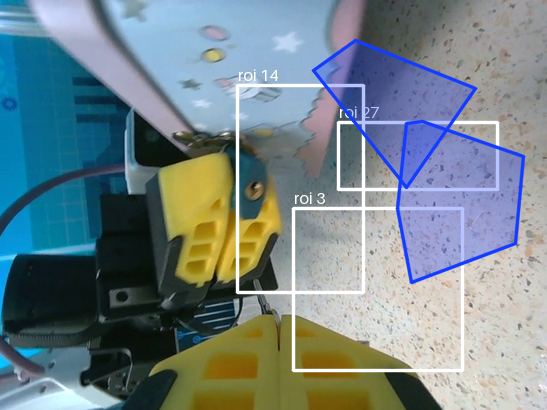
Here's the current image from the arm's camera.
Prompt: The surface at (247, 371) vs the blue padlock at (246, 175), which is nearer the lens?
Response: the surface at (247, 371)

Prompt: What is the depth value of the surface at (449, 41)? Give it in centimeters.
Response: around 14.8 centimeters

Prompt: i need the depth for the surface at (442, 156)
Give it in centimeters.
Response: around 15.9 centimeters

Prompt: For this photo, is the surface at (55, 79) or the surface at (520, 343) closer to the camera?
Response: the surface at (520, 343)

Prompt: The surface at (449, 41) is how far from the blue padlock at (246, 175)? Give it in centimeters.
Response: around 11.0 centimeters

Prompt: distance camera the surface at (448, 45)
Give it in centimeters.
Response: around 14.9 centimeters

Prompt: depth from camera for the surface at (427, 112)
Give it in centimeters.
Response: around 16.4 centimeters

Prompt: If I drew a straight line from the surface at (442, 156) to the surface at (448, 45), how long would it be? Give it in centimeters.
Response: around 5.0 centimeters

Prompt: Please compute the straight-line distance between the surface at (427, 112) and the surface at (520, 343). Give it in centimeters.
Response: around 10.9 centimeters

